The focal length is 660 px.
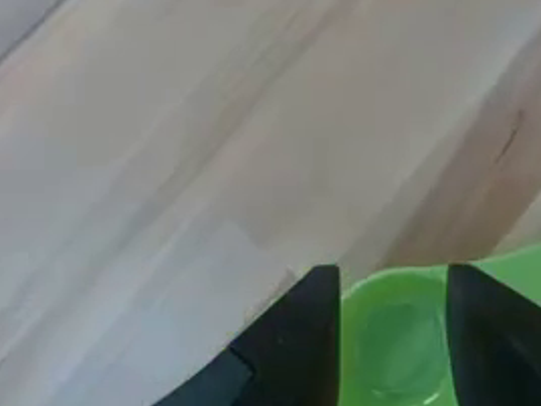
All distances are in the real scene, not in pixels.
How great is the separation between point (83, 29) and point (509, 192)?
7.28 inches

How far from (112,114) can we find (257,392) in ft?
0.73

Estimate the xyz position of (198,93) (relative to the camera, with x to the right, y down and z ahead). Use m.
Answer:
(-0.028, -0.044, 0.268)

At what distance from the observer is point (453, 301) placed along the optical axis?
9.9 centimetres

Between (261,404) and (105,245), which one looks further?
(105,245)

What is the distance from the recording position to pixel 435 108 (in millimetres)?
258

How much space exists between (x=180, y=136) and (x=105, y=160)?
3.2 centimetres

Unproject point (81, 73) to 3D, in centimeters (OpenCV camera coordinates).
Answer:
(-7.6, -5.3, 27.3)

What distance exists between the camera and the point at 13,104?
10.82 inches

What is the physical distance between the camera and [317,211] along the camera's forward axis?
0.26 meters

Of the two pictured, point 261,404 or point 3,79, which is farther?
point 3,79

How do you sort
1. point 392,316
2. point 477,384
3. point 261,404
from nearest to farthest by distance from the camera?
point 261,404
point 477,384
point 392,316

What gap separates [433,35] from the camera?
0.26 metres

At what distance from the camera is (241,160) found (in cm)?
26.6

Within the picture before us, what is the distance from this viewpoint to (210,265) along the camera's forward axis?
26.6 cm

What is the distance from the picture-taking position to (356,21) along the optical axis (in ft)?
0.86

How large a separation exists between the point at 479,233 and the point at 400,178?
0.04 metres

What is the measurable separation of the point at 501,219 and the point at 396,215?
42 millimetres

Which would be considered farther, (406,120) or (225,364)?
(406,120)

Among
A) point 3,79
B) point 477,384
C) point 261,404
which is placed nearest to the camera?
point 261,404

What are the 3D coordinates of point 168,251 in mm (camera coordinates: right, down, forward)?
(-40, 19, 268)

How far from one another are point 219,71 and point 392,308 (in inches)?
4.59

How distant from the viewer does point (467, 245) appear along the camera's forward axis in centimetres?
25.6
